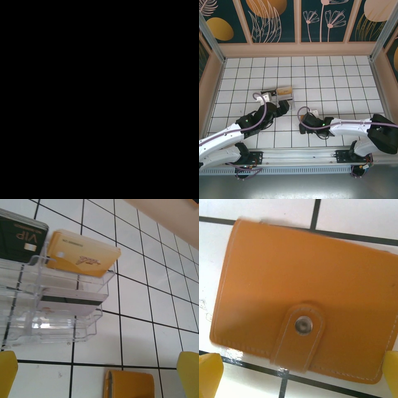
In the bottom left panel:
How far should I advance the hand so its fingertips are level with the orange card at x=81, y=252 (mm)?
135 millimetres
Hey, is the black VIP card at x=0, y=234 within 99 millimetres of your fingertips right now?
Nope
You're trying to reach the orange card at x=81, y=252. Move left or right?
Left
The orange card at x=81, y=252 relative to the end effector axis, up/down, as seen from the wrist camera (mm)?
Up by 35 millimetres
